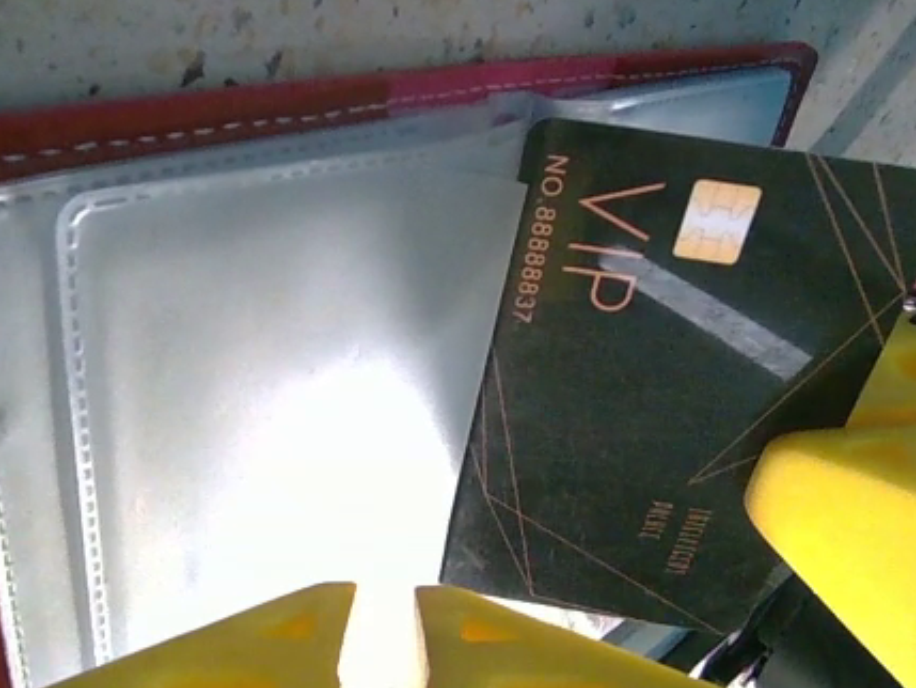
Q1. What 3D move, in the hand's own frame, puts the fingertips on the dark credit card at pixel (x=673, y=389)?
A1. right by 40 mm, up by 11 mm, forward by 33 mm

